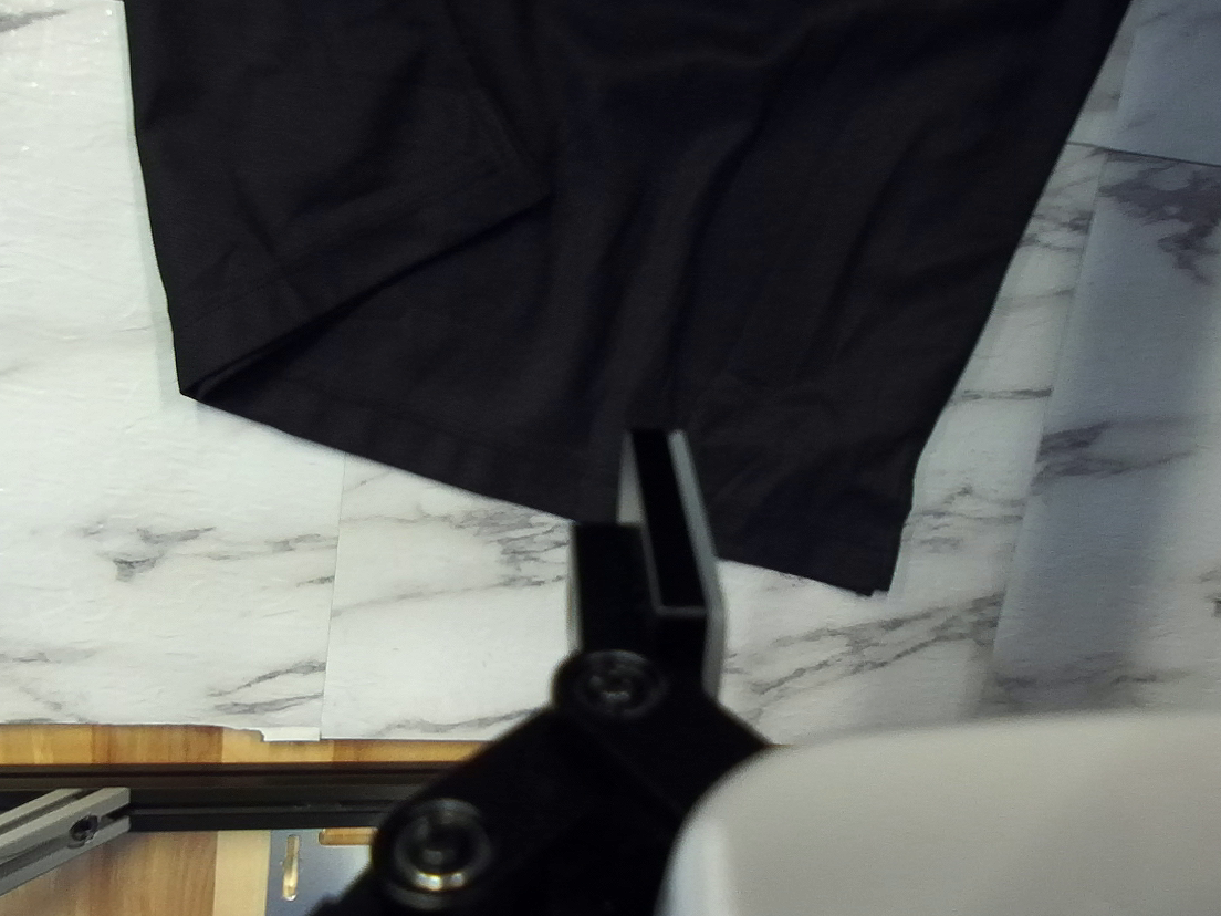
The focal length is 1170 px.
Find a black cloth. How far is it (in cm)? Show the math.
Pixel: (602, 116)
Endpoints: (152, 222), (1024, 222)
Size in the image = 1024 - 152 = 872 px
Physical size: about 34.8 cm
Depth = focal length * physical size / size in the image = 1170 * 34.8 / 872 = 46.7 cm
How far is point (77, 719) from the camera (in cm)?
45.9
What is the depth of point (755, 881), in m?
0.071
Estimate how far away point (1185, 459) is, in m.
0.539
